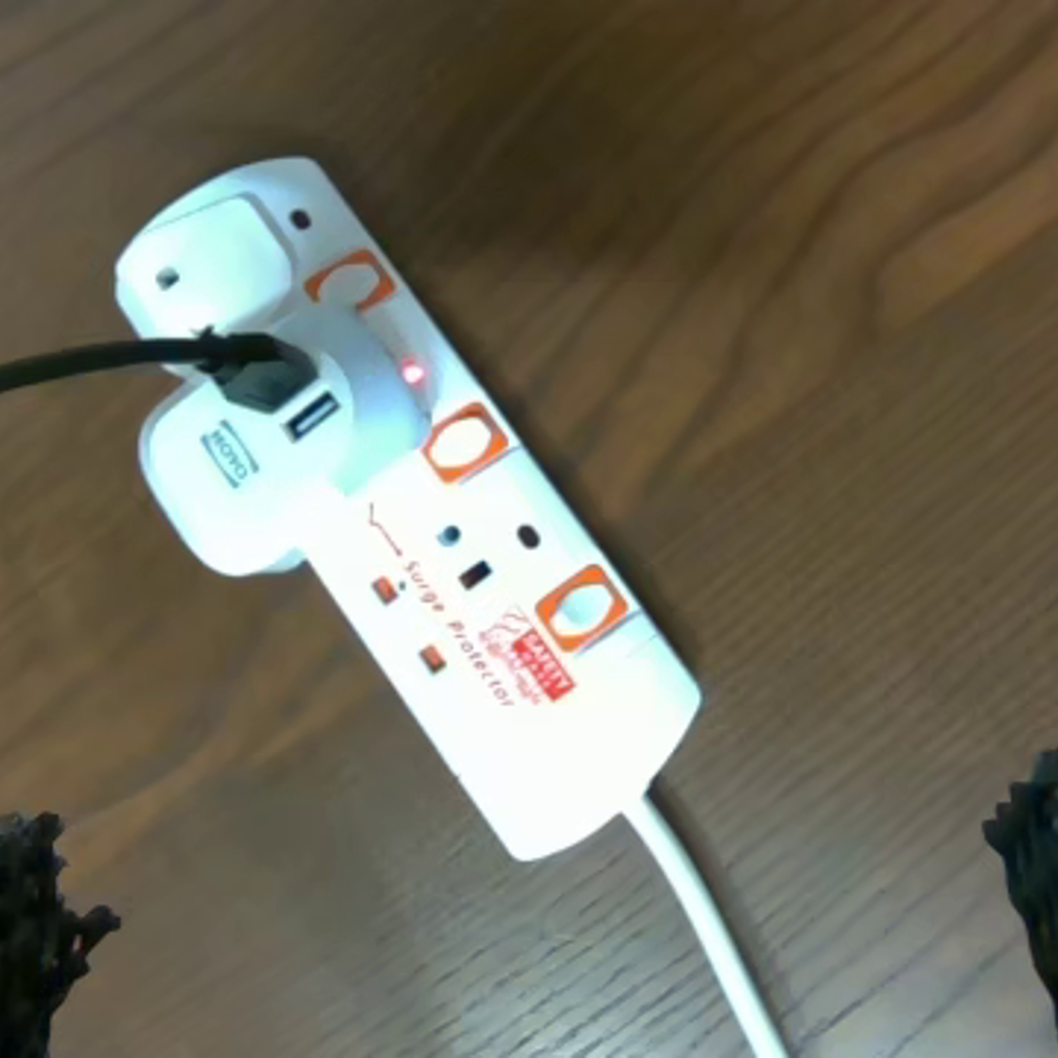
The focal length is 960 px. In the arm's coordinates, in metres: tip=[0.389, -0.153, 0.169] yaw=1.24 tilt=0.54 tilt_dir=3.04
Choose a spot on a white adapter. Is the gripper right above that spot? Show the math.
White adapter: at (230, 442)
Going straight down, the gripper lands at: (584, 719)
Gap right in the picture ≈ -0.083 m
Gap up in the picture ≈ 0.068 m
Picture right, in the arm's axes = (cos(yaw), sin(yaw)) = (cos(1.24), sin(1.24)) = (0.325, 0.946)
Picture up, in the arm's axes = (-sin(yaw), cos(yaw)) = (-0.946, 0.325)
Move = gap right · picture right + gap up · picture up = -0.083 · (0.325, 0.946) + 0.068 · (-0.946, 0.325) = (-0.091, -0.056) m
Goal = tip + move = (0.389, -0.153) + (-0.091, -0.056) = (0.298, -0.209) m
Length of the move = √((-0.091)² + (-0.056)²) = 0.107 m
Lined up (within 0.02 m)? 0.107 ≥ 0.02, so no
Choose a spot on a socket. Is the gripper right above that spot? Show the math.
Socket: at (483, 574)
Going straight down, the gripper lands at: (584, 719)
Gap right in the picture ≈ -0.027 m
Gap up in the picture ≈ 0.037 m
Picture right, in the arm's axes = (cos(yaw), sin(yaw)) = (cos(1.24), sin(1.24)) = (0.325, 0.946)
Picture up, in the arm's axes = (-sin(yaw), cos(yaw)) = (-0.946, 0.325)
Move = gap right · picture right + gap up · picture up = -0.027 · (0.325, 0.946) + 0.037 · (-0.946, 0.325) = (-0.044, -0.014) m
Goal = tip + move = (0.389, -0.153) + (-0.044, -0.014) = (0.345, -0.167) m
Length of the move = √((-0.044)² + (-0.014)²) = 0.046 m
Lined up (within 0.02 m)? 0.046 ≥ 0.02, so no
